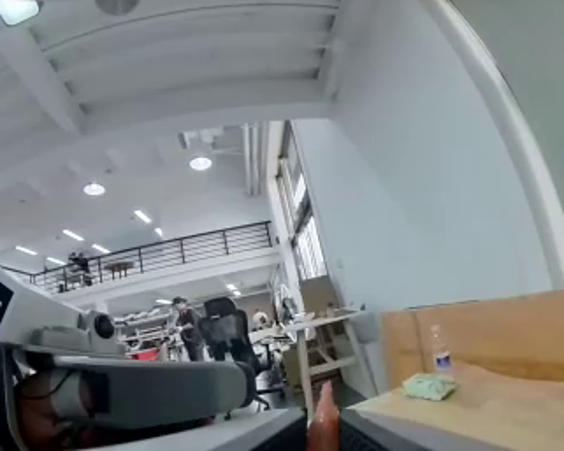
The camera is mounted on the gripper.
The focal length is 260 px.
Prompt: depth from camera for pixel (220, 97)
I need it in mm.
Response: 2142 mm

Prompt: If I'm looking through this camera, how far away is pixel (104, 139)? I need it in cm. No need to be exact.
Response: 202 cm

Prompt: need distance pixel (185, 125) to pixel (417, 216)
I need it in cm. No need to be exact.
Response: 187 cm

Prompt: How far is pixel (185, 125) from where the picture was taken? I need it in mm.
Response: 2148 mm

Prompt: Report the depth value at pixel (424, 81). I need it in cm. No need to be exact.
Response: 117 cm

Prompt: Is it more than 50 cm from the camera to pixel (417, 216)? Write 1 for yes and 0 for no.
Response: 1

